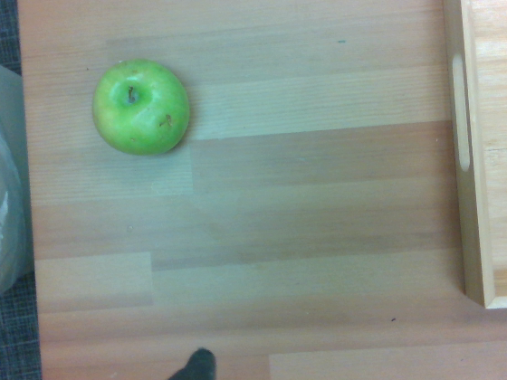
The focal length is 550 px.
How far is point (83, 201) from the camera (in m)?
0.424
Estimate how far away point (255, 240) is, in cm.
41.5
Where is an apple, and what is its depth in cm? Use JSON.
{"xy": [140, 99], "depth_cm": 37.9}
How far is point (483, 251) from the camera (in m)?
0.368
